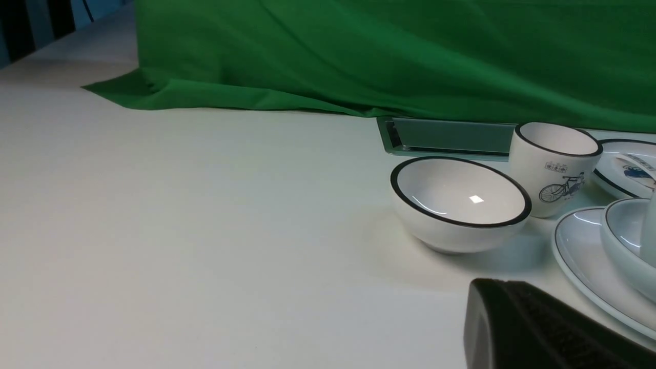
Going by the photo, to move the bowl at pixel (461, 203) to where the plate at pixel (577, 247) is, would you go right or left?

right

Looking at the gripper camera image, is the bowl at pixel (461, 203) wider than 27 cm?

no

